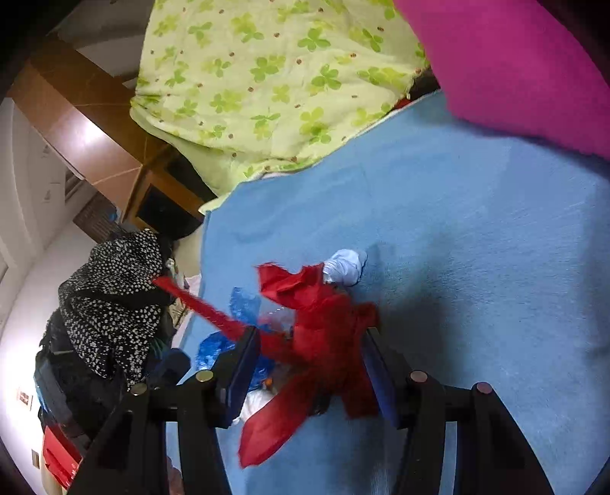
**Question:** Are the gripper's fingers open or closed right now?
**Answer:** Open

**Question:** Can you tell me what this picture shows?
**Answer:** A black two-fingered gripper reaches toward a bundle of crumpled red, blue and white material on a blue sheet, with a green clover-patterned cloth, a bright pink item and a pile of dark clothes around it.

**Question:** What's the camera depth reading for the spot at pixel column 321, row 189? Reply in plain English.
**Answer:** The spot at pixel column 321, row 189 sits 41.4 cm from the camera.

**Question:** Identify whichever of the spot at pixel column 336, row 139 and the red scrap at pixel column 320, row 328 lies farther from the camera. Reply in plain English.
**Answer:** Comparing the spot at pixel column 336, row 139 with the red scrap at pixel column 320, row 328, the object at greater depth is the spot at pixel column 336, row 139.

**Question:** What's the distance to the white wad at pixel column 343, row 267 from the camera position? Reply in plain English.
**Answer:** Seen from the camera, the white wad at pixel column 343, row 267 lies at a depth of 21.8 cm.

**Question:** How far off is the spot at pixel column 463, row 185 from whoever took this picture? Reply in plain English.
**Answer:** The depth at the spot at pixel column 463, row 185 is 19.2 cm.

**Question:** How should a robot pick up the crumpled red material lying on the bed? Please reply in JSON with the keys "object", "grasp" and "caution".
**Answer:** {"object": "crumpled red material", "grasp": "close the fingers around the bunched middle and lift slowly", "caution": "loose ends may trail or snag on the items beside it"}

